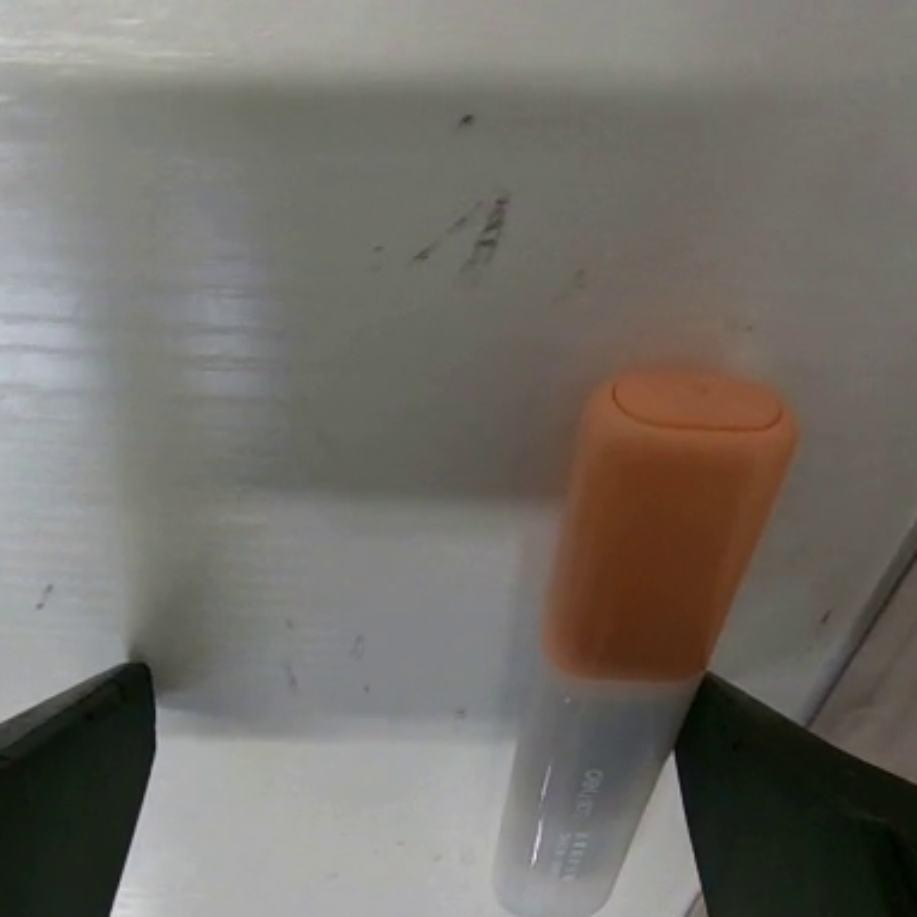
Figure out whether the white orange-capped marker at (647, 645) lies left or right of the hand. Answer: Right!
